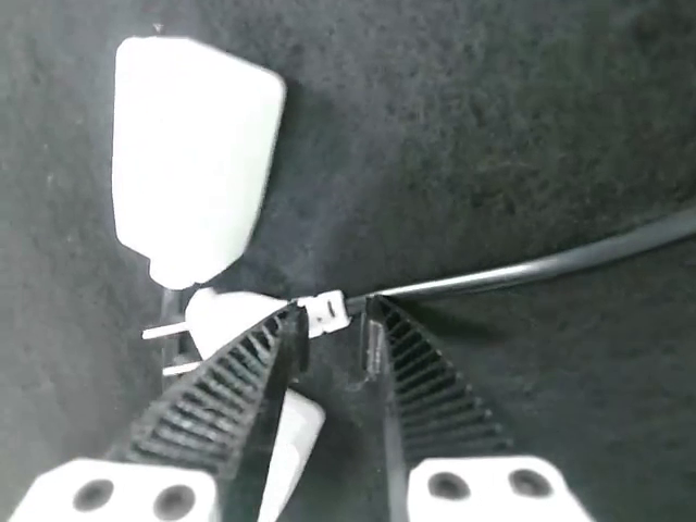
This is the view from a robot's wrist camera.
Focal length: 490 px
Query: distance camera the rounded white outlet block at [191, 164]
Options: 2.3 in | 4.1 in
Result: 4.1 in
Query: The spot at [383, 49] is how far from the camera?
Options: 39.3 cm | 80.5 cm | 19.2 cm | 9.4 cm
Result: 9.4 cm
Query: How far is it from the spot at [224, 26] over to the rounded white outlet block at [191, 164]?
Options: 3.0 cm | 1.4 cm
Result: 3.0 cm
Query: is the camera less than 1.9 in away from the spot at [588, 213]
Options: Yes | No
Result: No
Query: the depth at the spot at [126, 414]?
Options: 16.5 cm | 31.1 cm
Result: 16.5 cm
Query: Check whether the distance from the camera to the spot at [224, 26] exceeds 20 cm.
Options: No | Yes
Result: No
